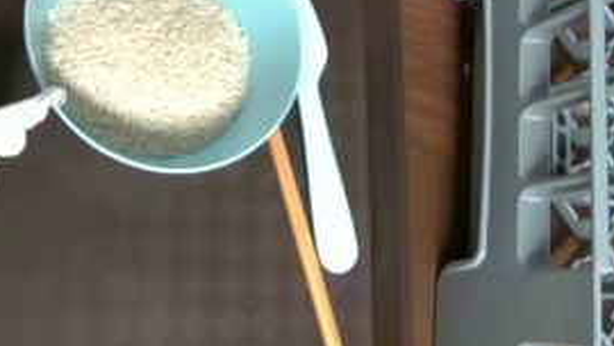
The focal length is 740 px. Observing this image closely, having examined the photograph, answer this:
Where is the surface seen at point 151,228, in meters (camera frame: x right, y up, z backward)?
(-0.071, -0.025, -0.331)

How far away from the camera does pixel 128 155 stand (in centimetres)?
31.5

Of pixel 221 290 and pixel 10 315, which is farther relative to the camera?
pixel 221 290

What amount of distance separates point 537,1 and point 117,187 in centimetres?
22.3

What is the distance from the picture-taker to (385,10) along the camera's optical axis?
0.398 meters

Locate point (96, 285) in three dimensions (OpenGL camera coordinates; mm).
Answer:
(-92, -49, -317)

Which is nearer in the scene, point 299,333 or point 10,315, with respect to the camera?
point 10,315

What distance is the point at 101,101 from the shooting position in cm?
31.6

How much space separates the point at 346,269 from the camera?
36.9 cm

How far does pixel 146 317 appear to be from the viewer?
325mm

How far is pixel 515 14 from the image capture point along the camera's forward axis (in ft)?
1.236

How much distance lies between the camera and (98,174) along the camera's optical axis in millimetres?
324

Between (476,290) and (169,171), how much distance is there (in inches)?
6.38

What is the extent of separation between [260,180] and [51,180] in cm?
9.9

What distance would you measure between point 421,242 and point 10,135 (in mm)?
220

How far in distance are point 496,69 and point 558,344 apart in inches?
5.43

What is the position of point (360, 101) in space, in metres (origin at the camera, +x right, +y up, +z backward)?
(0.027, 0.038, -0.387)

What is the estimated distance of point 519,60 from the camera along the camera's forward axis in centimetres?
36.8

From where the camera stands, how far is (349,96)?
385 millimetres

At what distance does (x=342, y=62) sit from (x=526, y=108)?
9.3cm
